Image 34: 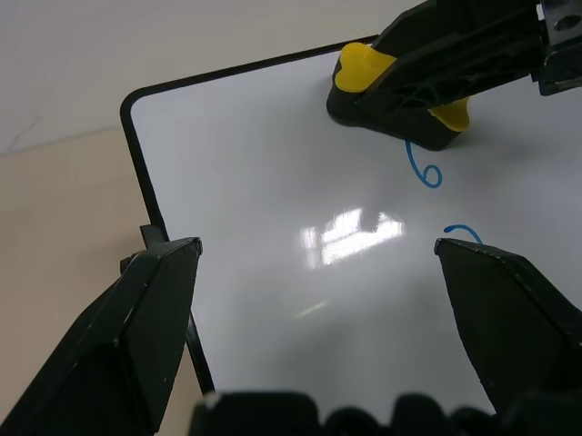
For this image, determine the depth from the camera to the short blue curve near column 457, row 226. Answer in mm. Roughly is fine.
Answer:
177mm
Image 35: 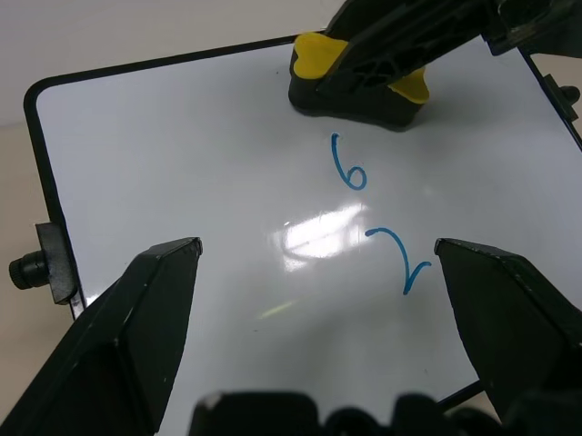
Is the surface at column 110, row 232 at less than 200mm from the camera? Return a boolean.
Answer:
True
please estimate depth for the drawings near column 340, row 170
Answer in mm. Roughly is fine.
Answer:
176mm
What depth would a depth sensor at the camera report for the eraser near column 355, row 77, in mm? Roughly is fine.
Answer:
154mm
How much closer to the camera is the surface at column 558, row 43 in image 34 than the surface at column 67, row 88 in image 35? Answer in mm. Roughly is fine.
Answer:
37mm
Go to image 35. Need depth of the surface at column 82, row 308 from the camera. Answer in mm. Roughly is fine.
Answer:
137mm
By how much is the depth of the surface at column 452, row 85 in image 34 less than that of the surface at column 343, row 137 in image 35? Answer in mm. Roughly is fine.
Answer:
39mm
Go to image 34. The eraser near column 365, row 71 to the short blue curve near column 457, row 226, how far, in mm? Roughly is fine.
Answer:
87mm
